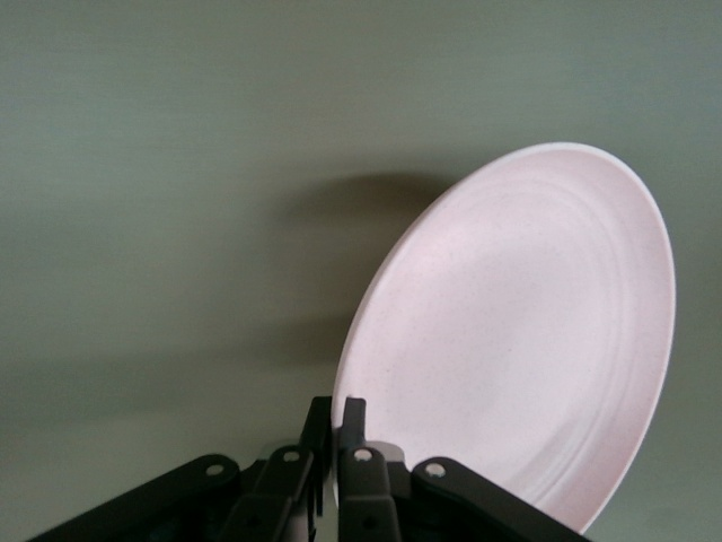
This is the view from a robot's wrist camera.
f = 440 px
Question: whats closer to the camera the surface at column 23, row 393 or the surface at column 432, row 337
Answer: The surface at column 432, row 337

Question: I'd like to know which is nearer the camera: the surface at column 555, row 211 or the surface at column 448, row 96.
Answer: The surface at column 555, row 211

Question: Please compute the straight-line distance between the surface at column 555, row 211 and the surface at column 125, row 75.
Answer: 19.9 centimetres

Question: please estimate depth for the surface at column 165, row 429
Answer: 24.4 centimetres

Question: Not the pixel distance, the real one: how far is the surface at column 23, row 393 from the surface at column 461, row 344?
Answer: 22.4 centimetres

Question: Find the depth of the surface at column 125, row 75.
Answer: 19.7 centimetres

Question: Give me the depth of the surface at column 461, row 344.
Answer: 19.3 centimetres

Question: In the actual world, the surface at column 448, row 96 is how far from the surface at column 165, row 429?
Answer: 23.9 centimetres

